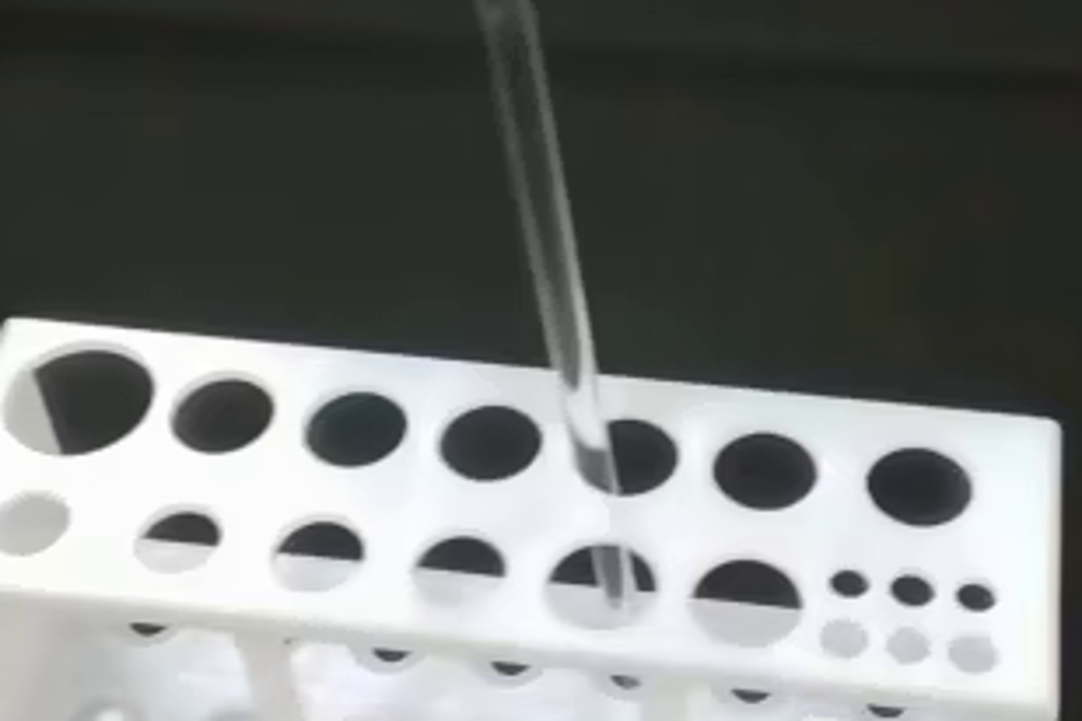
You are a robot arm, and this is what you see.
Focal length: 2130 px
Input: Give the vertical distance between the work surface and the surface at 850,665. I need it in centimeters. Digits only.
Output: 9.1
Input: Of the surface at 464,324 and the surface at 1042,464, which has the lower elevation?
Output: surface at 464,324
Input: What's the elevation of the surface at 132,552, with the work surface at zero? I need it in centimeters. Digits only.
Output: 8.9
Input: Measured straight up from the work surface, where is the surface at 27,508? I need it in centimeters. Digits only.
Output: 8.4
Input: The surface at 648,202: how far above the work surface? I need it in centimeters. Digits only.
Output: 0.0
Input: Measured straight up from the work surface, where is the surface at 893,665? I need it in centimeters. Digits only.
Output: 9.1
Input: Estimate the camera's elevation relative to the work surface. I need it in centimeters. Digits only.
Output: 43.7
